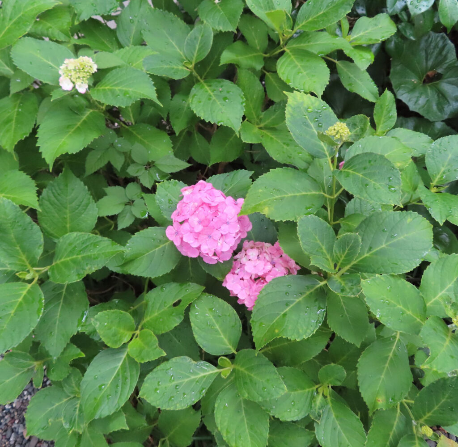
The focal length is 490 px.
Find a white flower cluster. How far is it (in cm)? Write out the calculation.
Position in the image: (76, 73)
Edge pixels: (61, 86), (92, 60)
Size in pixels = √((92 − 61)² + (86 − 60)²) = 40 px
True size ≈ 7.0 cm
Depth = focal length × true size ÷ size in pixels = 490 × 7.0 ÷ 40 = 85.8 cm
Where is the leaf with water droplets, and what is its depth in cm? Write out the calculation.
Position in the image: (178, 383)
Edge pixels: (139, 395), (217, 370)
Size in pixels = √((217 − 139)² + (395 − 370)²) = 82 px
True size ≈ 13.2 cm
Depth = focal length × true size ÷ size in pixels = 490 × 13.2 ÷ 82 = 78.9 cm
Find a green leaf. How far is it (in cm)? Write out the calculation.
Position in the image: (283, 195)
Edge pixels: (246, 197), (321, 193)
Size in pixels = √((321 − 246)² + (197 − 193)²) = 75 px
True size ≈ 11.8 cm
Depth = focal length × true size ÷ size in pixels = 490 × 11.8 ÷ 75 = 77.1 cm
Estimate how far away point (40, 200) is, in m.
0.917
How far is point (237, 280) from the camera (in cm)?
85.1
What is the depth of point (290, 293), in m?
0.760
